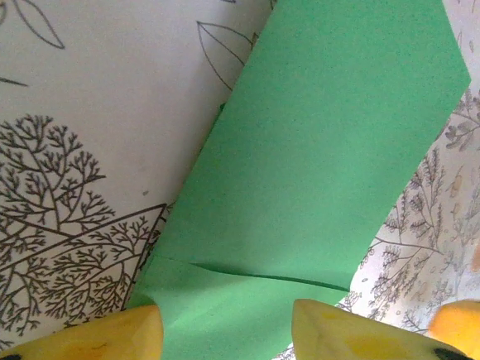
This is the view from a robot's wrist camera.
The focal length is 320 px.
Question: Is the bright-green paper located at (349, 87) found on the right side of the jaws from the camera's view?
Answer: Yes

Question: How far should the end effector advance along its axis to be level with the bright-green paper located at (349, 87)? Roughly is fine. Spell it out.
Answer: Four centimetres

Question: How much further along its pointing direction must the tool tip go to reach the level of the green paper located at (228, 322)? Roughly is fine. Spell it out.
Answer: One centimetre

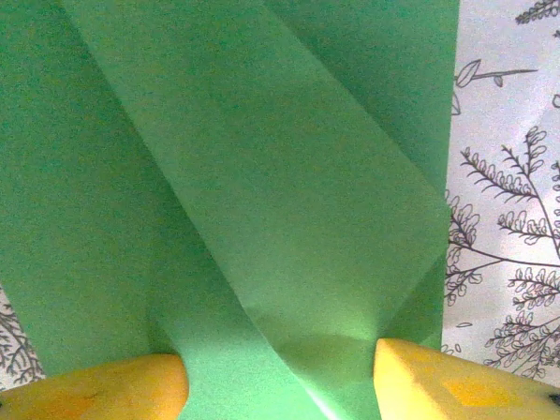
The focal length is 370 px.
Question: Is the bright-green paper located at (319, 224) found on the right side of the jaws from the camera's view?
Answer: Yes

